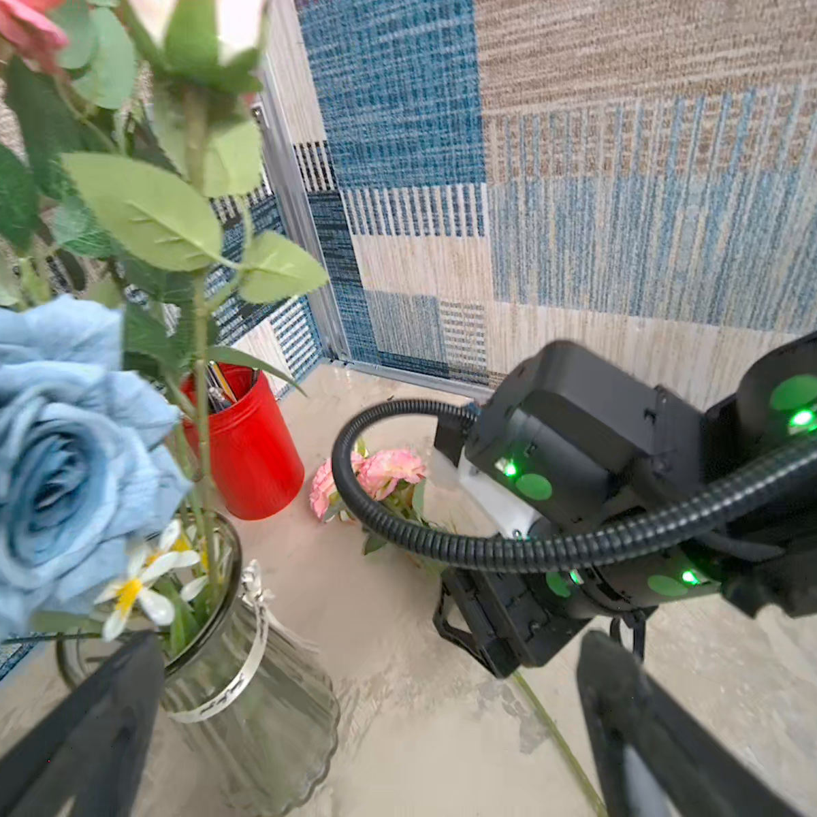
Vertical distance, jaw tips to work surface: 30.6cm
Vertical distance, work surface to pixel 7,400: 35.1cm
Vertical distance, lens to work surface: 40.2cm
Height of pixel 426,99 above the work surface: 32.8cm
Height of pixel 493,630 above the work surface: 12.6cm
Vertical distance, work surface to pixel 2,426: 34.8cm
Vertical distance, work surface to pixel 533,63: 34.2cm
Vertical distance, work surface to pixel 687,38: 34.1cm
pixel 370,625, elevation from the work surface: 0.0cm
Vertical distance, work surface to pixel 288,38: 40.8cm
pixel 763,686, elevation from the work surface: 0.0cm
